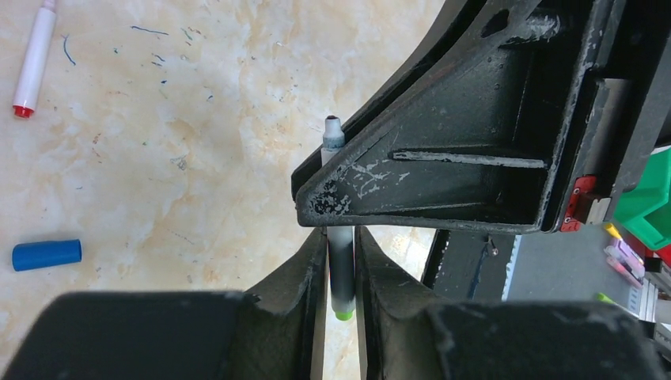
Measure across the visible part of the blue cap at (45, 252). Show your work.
True size ≈ 1.5 cm
Opposite edges: (44, 241), (48, 266)
Apparent size = sqrt((48 - 44)^2 + (266 - 241)^2) = 25 px
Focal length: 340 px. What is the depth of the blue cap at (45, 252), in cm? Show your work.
Distance = focal length * true size / apparent size = 340 * 1.5 / 25 = 20.4 cm
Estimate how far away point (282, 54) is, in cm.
30.8
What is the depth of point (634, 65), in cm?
9.4
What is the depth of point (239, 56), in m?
0.287
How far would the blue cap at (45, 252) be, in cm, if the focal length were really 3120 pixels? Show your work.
Distance = focal length * true size / apparent size = 3120 * 1.5 / 25 = 187.2 cm
